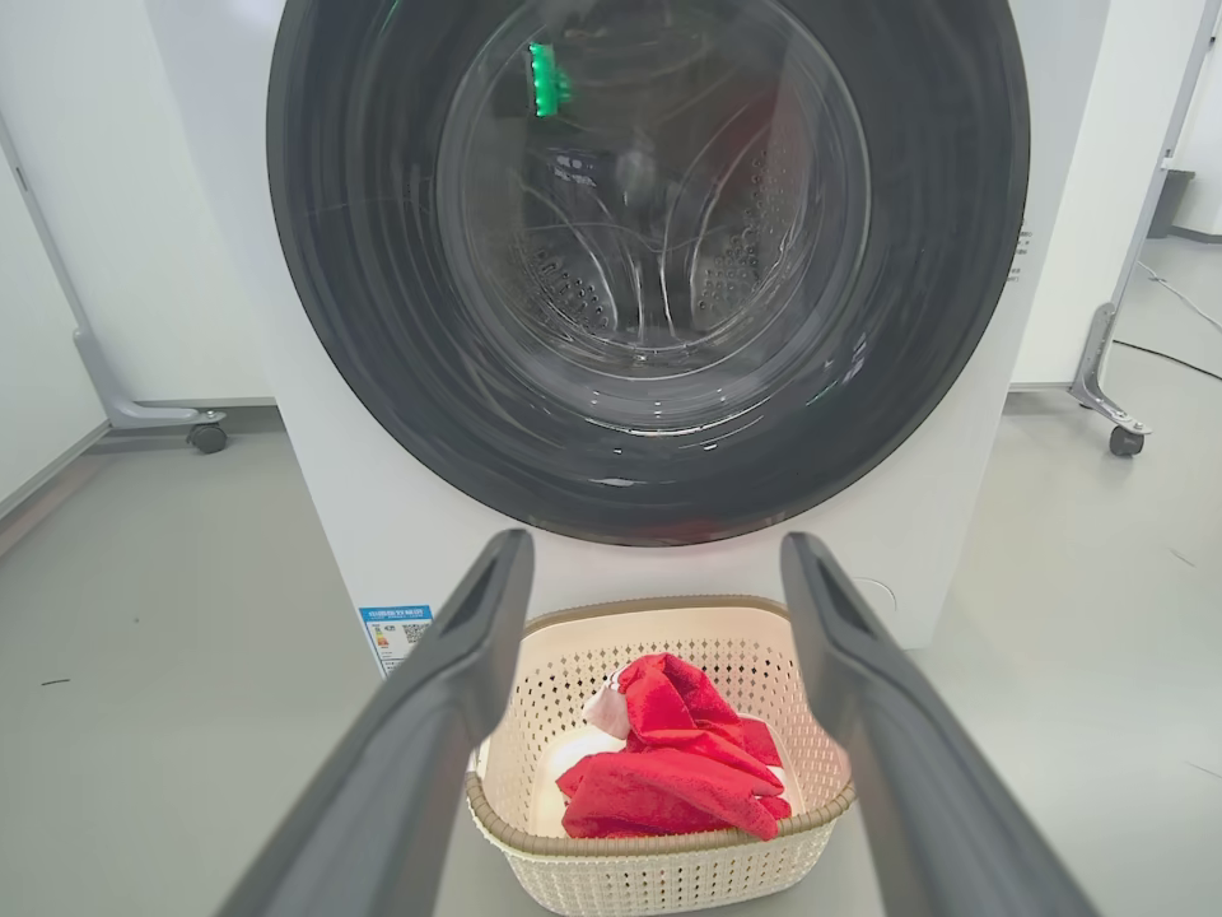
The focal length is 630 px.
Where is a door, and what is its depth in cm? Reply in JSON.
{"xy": [643, 256], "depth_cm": 47.1}
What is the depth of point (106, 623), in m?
0.73
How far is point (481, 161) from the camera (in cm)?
41.3
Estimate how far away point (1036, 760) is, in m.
0.57
